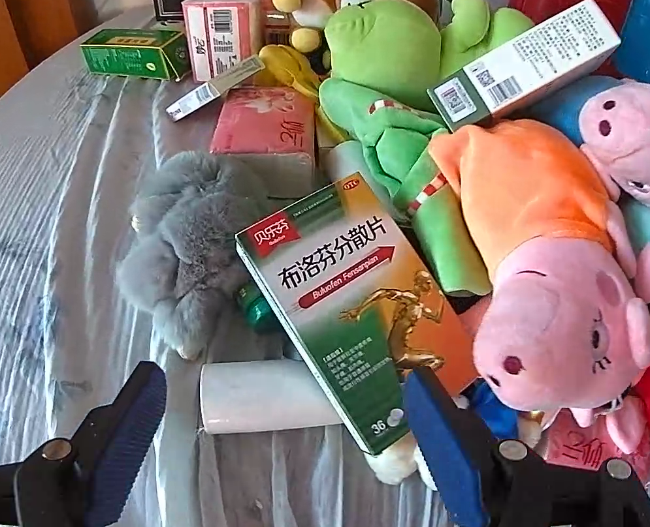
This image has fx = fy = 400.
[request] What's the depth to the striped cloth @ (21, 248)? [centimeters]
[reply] 29 centimetres
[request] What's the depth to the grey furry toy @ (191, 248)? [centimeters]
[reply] 23 centimetres
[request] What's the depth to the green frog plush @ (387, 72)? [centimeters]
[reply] 27 centimetres
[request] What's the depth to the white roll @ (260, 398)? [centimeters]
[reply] 22 centimetres
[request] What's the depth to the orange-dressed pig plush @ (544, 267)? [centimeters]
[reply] 16 centimetres
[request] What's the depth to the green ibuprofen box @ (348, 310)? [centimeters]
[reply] 21 centimetres
